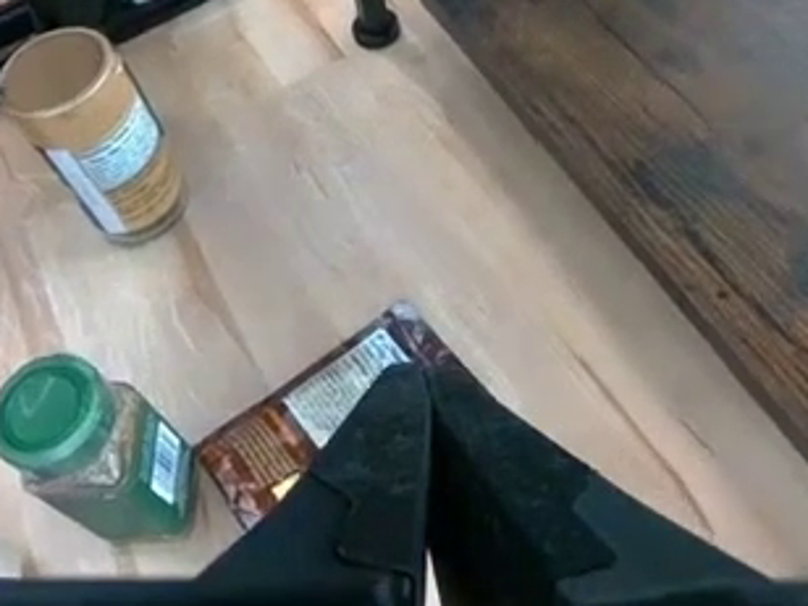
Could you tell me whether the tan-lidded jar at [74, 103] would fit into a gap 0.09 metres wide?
yes
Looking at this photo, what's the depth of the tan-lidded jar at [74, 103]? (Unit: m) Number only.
0.390
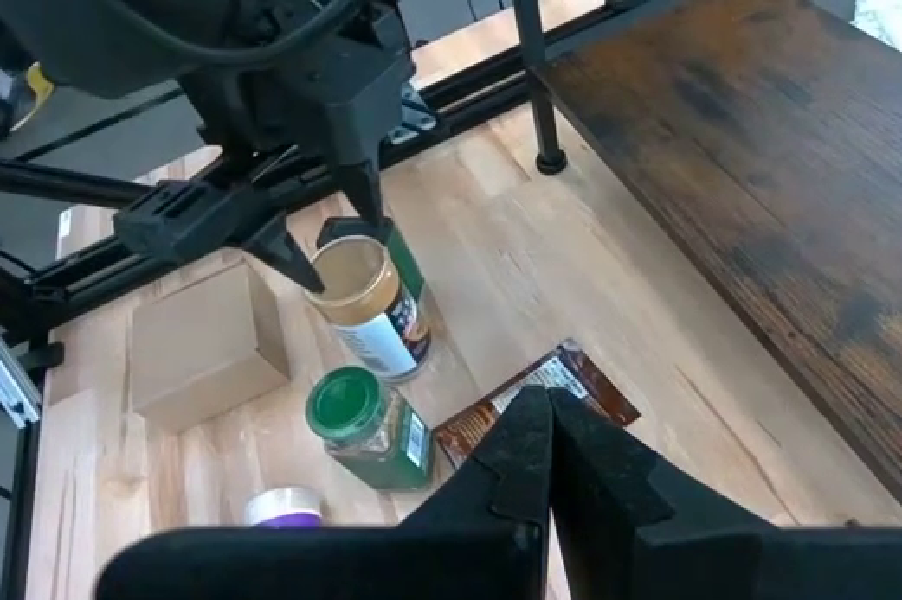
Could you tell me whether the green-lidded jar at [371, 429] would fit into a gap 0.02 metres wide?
no
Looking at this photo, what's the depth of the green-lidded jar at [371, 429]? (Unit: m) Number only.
0.307
